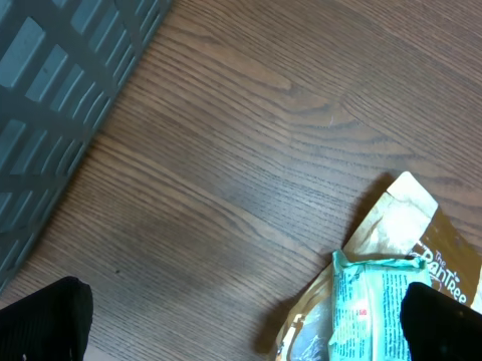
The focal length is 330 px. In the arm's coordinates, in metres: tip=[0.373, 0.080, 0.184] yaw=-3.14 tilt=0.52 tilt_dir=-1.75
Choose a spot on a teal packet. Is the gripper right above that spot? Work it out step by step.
Teal packet: pixel (371, 282)
Spot straight below the gripper: (221, 231)
Offset right in the picture ≈ 0.114 m
Offset up in the picture ≈ -0.034 m
Picture right, in the arm's axes = (cos(yaw), sin(yaw)) = (cos(-3.14), sin(-3.14)) = (-1.000, -0.002)
Picture up, in the arm's axes = (-sin(yaw), cos(yaw)) = (0.002, -1.000)
Move = offset right * picture right + offset up * picture up = 0.114 * (-1.000, -0.002) + (-0.034) * (0.002, -1.000) = (-0.114, 0.034) m
Goal = tip + move = (0.373, 0.080) + (-0.114, 0.034) = (0.259, 0.114) m
Length of the move = sqrt((-0.114)^2 + 0.034^2) = 0.119 m
Lined up (within 0.02 m)? 0.119 >= 0.02, so no
